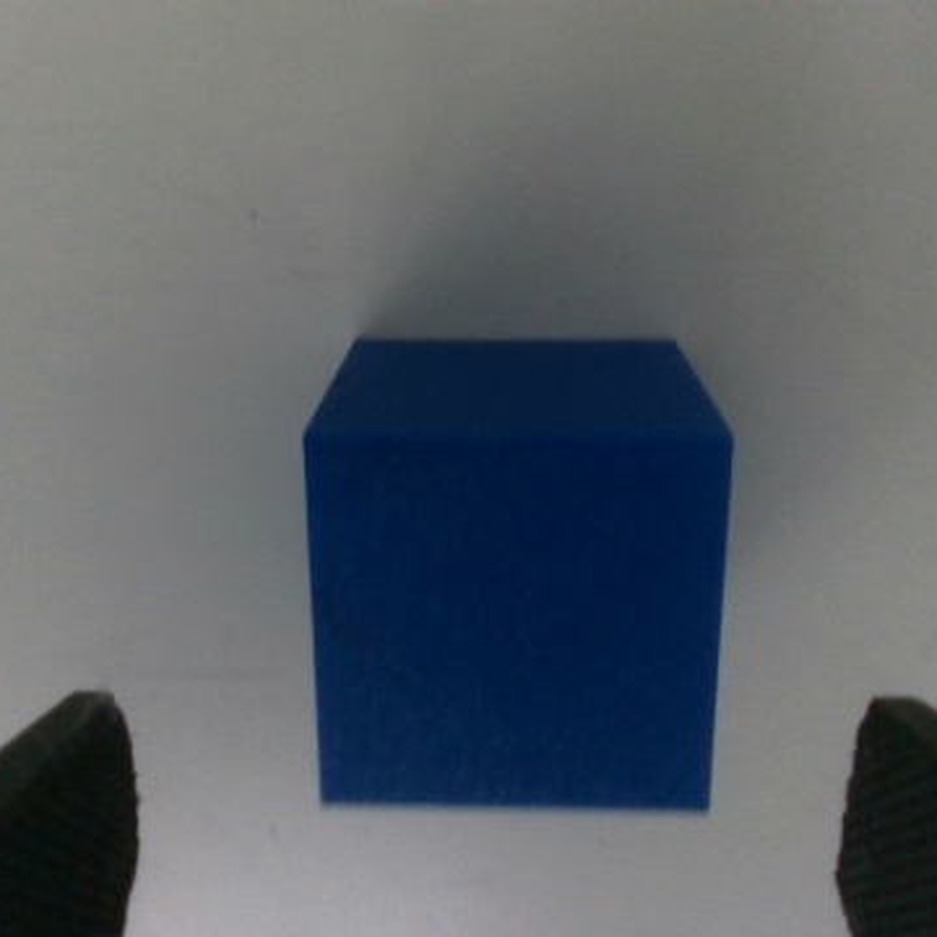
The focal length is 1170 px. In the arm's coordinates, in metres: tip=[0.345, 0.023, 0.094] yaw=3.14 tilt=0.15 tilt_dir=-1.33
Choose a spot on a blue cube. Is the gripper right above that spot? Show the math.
Blue cube: pixel (519, 573)
Spot straight below the gripper: (480, 698)
Offset right in the picture ≈ 0.004 m
Offset up in the picture ≈ 0.016 m
Picture right, in the arm's axes = (cos(yaw), sin(yaw)) = (cos(3.14), sin(3.14)) = (-1.000, 0.002)
Picture up, in the arm's axes = (-sin(yaw), cos(yaw)) = (-0.002, -1.000)
Move = offset right × picture right + offset up × picture up = 0.004 × (-1.000, 0.002) + 0.016 × (-0.002, -1.000) = (-0.004, -0.016) m
New position = tip + move = (0.345, 0.023) + (-0.004, -0.016) = (0.341, 0.007) m
Length of the move = √((-0.004)² + (-0.016)²) = 0.016 m
Lined up (within 0.02 m)? 0.016 < 0.02, so yes
